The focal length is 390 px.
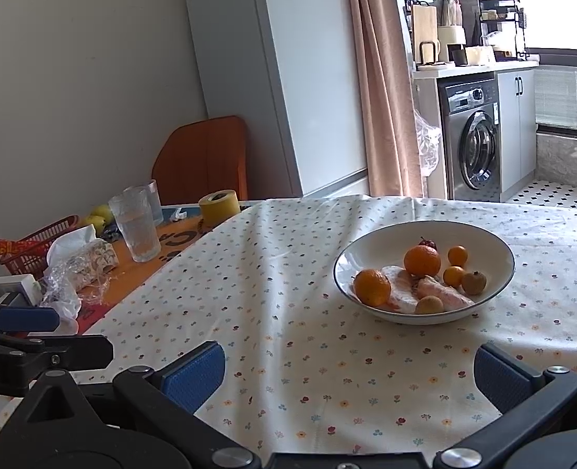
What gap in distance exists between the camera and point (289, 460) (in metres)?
0.056

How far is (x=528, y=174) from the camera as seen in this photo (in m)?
2.342

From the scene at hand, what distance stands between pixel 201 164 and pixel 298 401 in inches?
46.34

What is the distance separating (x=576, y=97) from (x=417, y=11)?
1534 millimetres

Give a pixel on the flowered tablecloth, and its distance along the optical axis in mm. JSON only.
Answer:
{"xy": [284, 299], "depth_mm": 467}

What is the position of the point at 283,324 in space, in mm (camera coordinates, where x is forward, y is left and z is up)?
(421, 7, -98)

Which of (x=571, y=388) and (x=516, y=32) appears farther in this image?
(x=516, y=32)

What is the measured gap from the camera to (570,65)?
6.446 ft

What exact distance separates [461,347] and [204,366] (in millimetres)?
286

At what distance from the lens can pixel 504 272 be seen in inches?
14.11

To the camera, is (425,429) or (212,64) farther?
(212,64)

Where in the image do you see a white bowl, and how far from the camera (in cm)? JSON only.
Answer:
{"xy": [493, 247], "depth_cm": 40.8}

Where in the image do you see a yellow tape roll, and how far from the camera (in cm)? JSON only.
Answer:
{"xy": [219, 205], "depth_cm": 75.0}

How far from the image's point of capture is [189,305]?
49.7 cm

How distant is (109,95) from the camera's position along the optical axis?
129.4 cm

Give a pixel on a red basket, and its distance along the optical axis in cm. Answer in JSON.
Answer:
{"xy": [36, 247], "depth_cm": 71.0}

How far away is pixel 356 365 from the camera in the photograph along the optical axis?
1.116ft

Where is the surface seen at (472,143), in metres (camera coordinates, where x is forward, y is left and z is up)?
(1.798, -0.926, 0.480)

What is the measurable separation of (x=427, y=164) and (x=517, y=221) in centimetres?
114.0

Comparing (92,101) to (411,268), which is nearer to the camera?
(411,268)

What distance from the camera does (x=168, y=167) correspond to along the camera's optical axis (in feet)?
4.740
